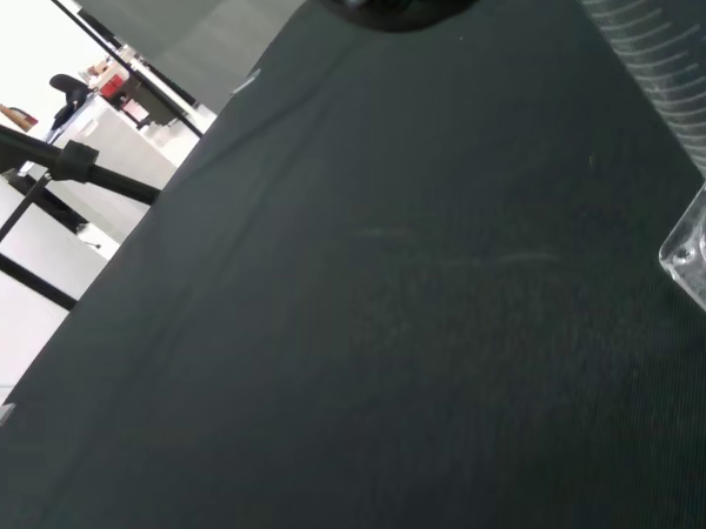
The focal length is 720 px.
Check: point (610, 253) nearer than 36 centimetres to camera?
Yes.
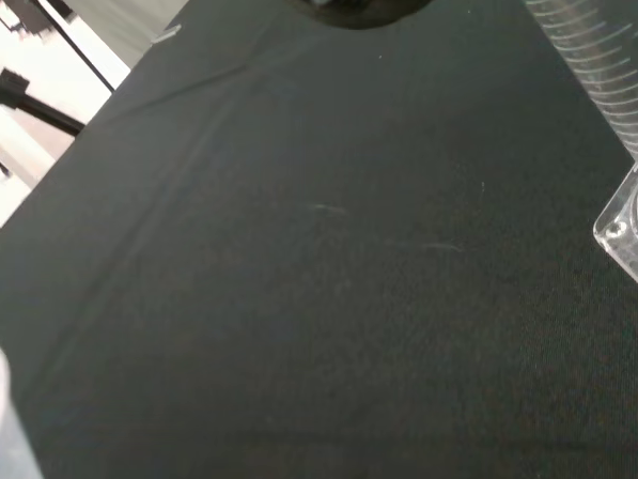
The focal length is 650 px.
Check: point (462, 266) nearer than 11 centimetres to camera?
No.
